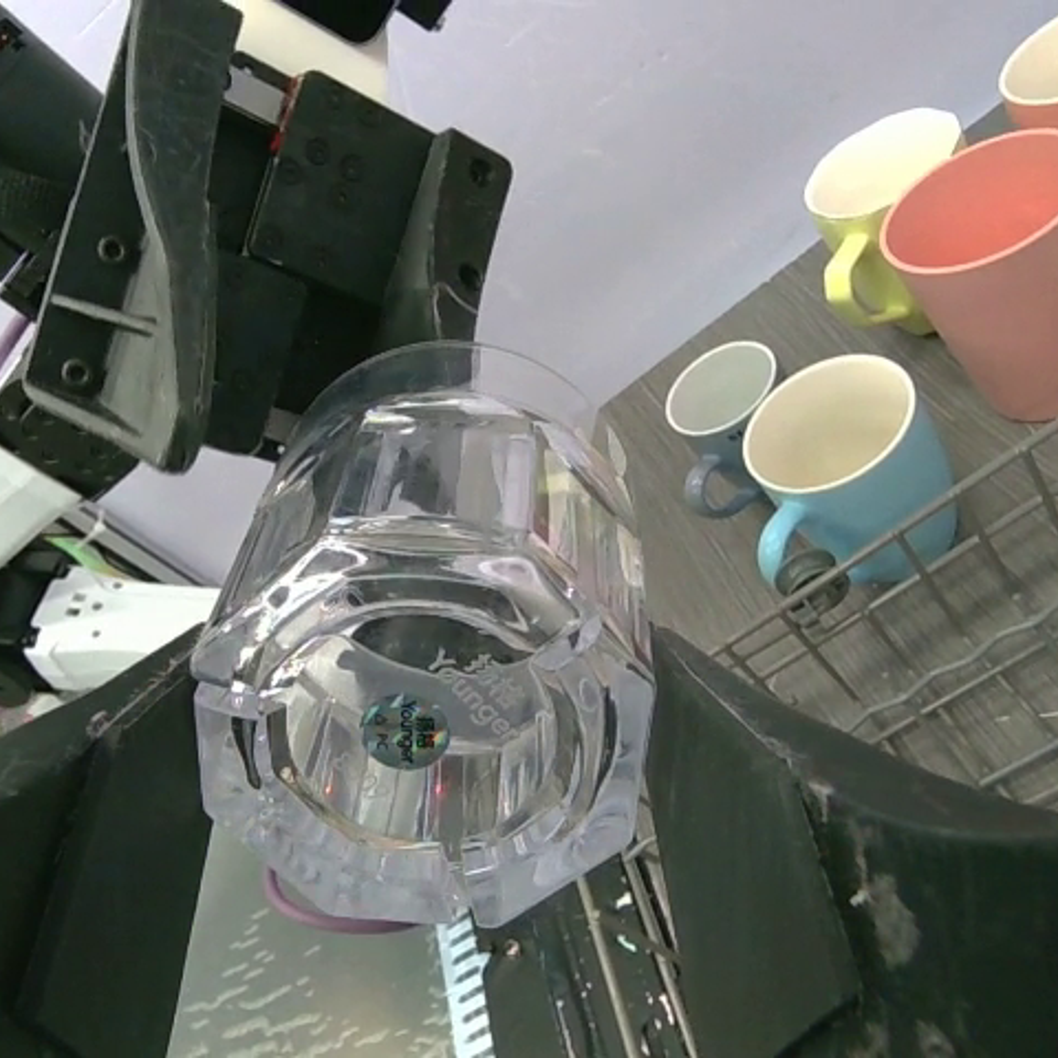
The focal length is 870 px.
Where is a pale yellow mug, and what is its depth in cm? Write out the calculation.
Pixel: (869, 170)
Opposite edges: (858, 325), (893, 116)
Apparent size = √((893 - 858)² + (325 - 116)²) = 212 px
True size ≈ 12.3 cm
Depth = focal length · true size / apparent size = 870 · 12.3 / 212 = 50.5 cm
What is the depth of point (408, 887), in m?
0.13
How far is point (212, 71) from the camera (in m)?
0.18
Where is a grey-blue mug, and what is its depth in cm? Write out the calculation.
Pixel: (713, 397)
Opposite edges: (703, 514), (730, 342)
Apparent size = √((730 - 703)² + (514 - 342)²) = 174 px
True size ≈ 10.6 cm
Depth = focal length · true size / apparent size = 870 · 10.6 / 174 = 53.0 cm
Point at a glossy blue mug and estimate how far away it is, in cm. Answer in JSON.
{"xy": [845, 452], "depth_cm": 44.4}
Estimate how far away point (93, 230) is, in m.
0.19
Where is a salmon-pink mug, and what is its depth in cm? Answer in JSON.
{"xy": [977, 281], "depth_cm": 38.0}
